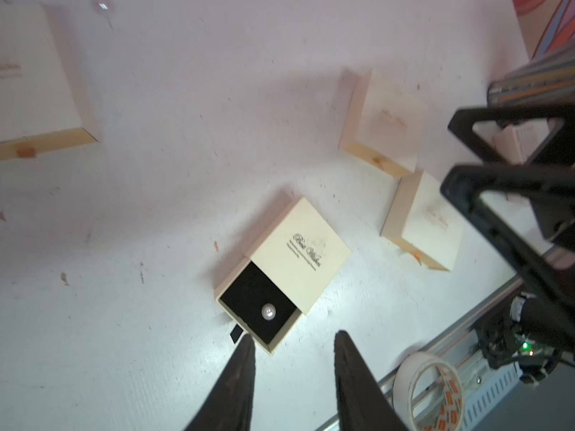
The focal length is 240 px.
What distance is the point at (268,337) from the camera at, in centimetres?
Roughly 23.8 centimetres.
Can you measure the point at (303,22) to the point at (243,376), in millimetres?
It's about 352 millimetres.
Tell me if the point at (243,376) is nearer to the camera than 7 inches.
yep
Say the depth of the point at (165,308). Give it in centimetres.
I'd say 22.6 centimetres.
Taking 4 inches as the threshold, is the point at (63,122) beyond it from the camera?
yep
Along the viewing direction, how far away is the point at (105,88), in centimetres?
Estimated at 22.2 centimetres.
